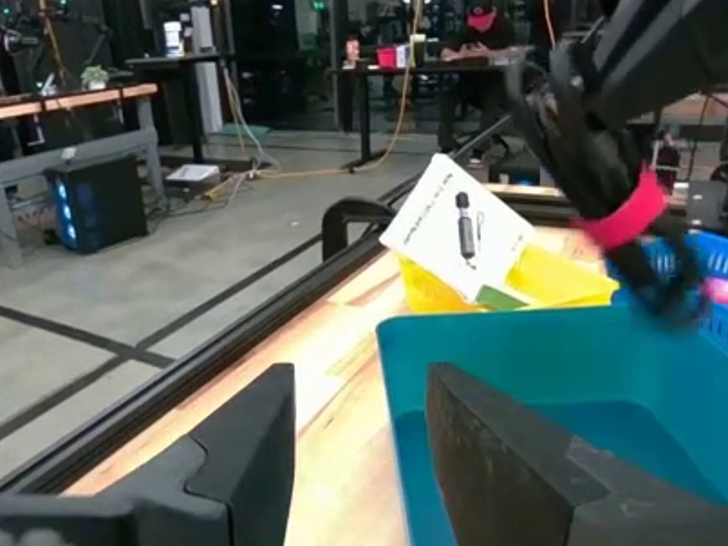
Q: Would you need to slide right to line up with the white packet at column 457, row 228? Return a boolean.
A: True
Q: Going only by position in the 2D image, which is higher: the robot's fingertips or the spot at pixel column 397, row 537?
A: The robot's fingertips
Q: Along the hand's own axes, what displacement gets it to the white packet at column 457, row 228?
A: Right 10.8 cm, down 6.4 cm, forward 37.6 cm
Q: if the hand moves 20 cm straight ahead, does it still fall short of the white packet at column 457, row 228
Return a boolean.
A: True
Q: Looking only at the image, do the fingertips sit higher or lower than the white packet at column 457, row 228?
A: Lower
